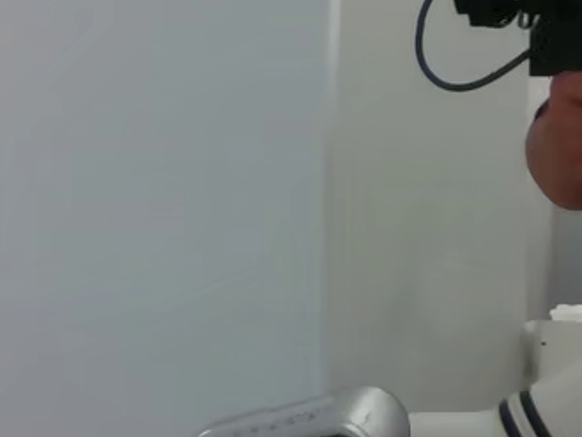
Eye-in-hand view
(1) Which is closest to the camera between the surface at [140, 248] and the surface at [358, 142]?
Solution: the surface at [140, 248]
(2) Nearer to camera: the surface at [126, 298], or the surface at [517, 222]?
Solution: the surface at [126, 298]
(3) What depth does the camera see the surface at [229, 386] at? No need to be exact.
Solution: 77 cm
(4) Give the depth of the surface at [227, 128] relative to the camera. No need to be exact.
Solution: 78 cm
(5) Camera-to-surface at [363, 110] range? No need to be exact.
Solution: 155 cm
